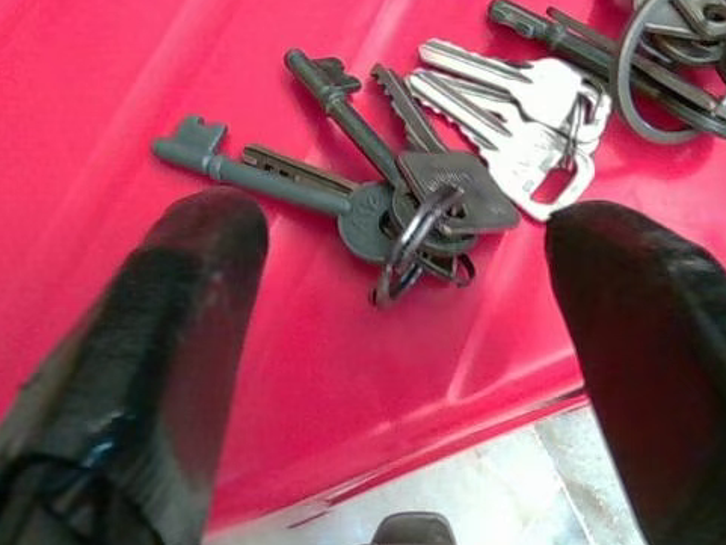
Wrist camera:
Along the viewing direction, how far away is the surface at x=221, y=175? Round it.
about 14 centimeters

Point to any keys.
x=498, y=147

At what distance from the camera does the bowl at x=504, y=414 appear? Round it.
no bowl in this image

Is a red stool visible?
yes

